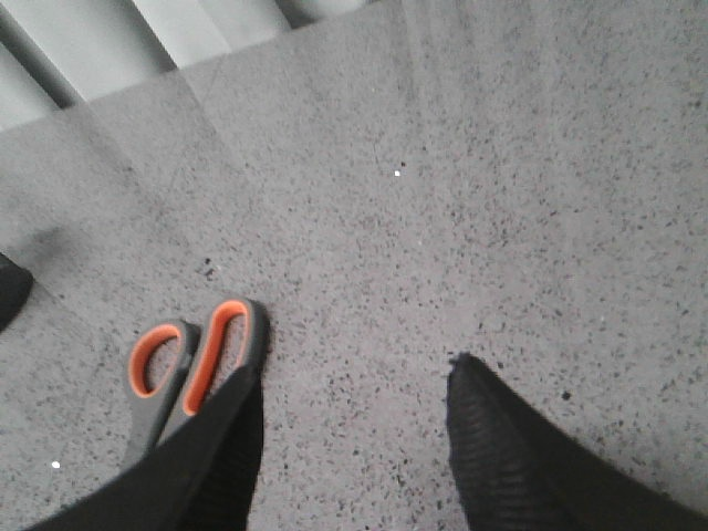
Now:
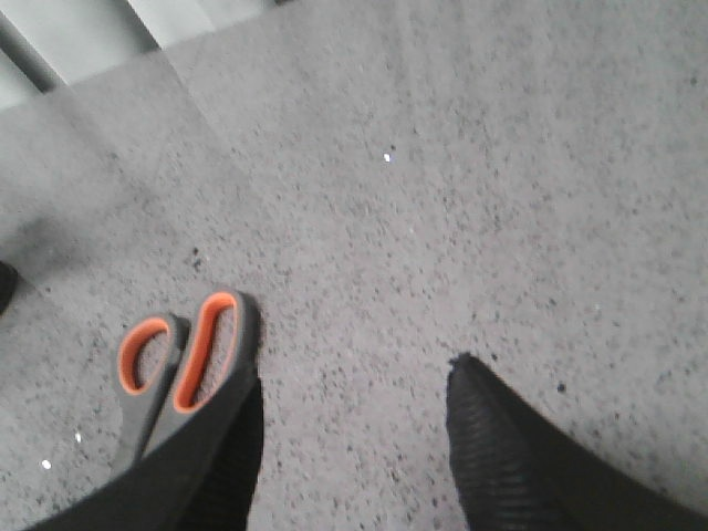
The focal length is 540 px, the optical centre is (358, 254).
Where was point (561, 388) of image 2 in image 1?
[566, 396]
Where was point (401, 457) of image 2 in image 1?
[406, 461]
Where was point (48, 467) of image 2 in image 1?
[57, 467]
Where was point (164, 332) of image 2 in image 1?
[175, 338]
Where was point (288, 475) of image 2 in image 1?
[294, 477]
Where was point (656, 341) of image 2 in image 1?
[660, 351]
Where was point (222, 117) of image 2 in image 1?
[237, 134]
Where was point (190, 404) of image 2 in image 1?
[199, 407]
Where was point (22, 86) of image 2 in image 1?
[42, 103]
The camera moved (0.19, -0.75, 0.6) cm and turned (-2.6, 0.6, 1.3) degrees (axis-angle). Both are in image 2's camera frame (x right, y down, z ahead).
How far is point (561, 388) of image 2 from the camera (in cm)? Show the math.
Match in image 1: (566, 396)
Lens distortion: small
Without the rotation = (566, 396) rotated by (2.6, -0.6, -1.3) degrees = (560, 365)
Shift in y = 365 - 388 = -23 px
Pixels from centre = 365 - 254 = 111 px
Depth = (focal length * move down - pixels from centre * move ahead) / shift = (540 * (-0.75) - 111 * 0.6) / (-23) = (-405 - 66.6) / (-23) = -471.6 / (-23) = 20.5 cm
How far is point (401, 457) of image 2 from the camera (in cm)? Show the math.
Match in image 1: (406, 461)
Lens distortion: small
Without the rotation = (406, 461) rotated by (2.6, -0.6, -1.3) degrees = (404, 432)
Shift in y = 432 - 457 = -25 px
Pixels from centre = 432 - 254 = 178 px
Depth = (focal length * move down - pixels from centre * move ahead) / shift = (540 * (-0.75) - 178 * 0.6) / (-25) = (-405 - 106.8) / (-25) = -511.8 / (-25) = 20.5 cm
